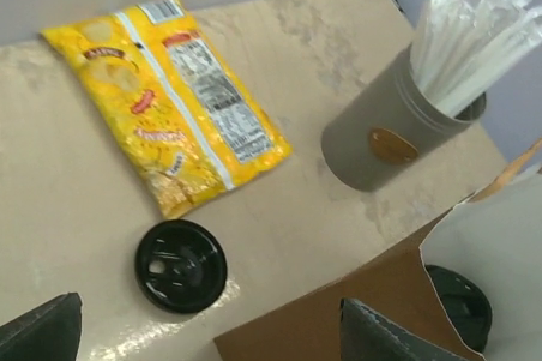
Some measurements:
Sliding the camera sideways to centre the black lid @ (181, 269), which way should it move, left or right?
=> left
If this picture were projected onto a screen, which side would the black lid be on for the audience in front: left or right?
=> left
